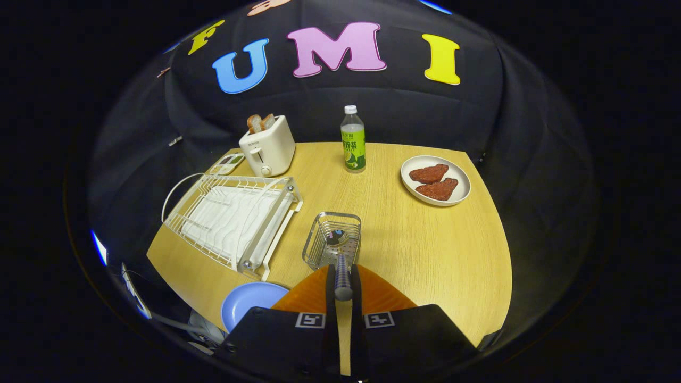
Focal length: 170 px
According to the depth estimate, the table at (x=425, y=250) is 11.7 in from the camera.
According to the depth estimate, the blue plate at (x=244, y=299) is 9.5 in from the camera.
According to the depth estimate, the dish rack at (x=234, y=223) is 15.1 in from the camera.
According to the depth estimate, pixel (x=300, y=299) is 3.3 in from the camera.
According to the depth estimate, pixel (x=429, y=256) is 11.3 in from the camera.
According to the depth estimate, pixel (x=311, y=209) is 16.3 in from the camera.
